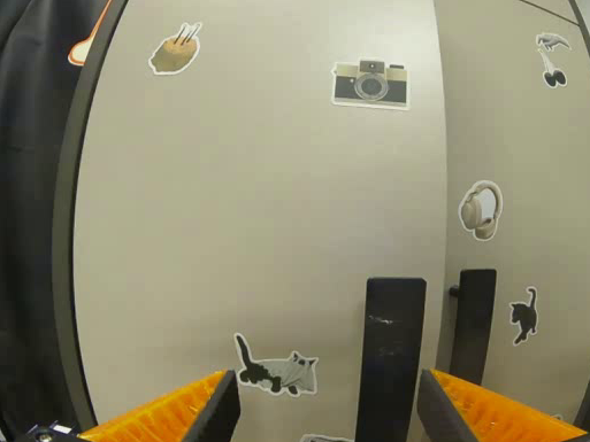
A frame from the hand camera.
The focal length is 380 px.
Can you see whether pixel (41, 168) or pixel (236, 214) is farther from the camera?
Pixel (41, 168)
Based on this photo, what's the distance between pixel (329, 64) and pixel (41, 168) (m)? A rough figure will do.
0.58 m
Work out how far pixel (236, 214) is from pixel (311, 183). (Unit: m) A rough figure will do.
0.05 m
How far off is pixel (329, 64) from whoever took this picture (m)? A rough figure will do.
0.21 m
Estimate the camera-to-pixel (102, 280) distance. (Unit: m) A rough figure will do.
0.22 m
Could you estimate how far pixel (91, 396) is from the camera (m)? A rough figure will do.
0.22 m
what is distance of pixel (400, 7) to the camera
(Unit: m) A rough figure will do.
0.21 m
